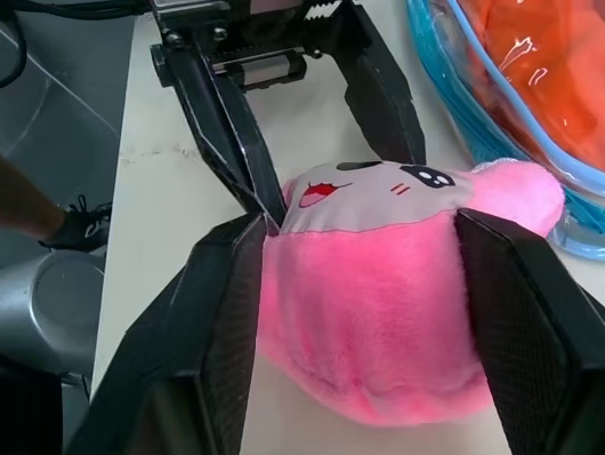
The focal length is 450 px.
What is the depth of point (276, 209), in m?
0.125
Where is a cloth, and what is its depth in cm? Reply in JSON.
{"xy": [363, 322], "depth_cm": 9.1}
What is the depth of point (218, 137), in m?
0.128
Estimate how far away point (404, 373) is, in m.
0.090
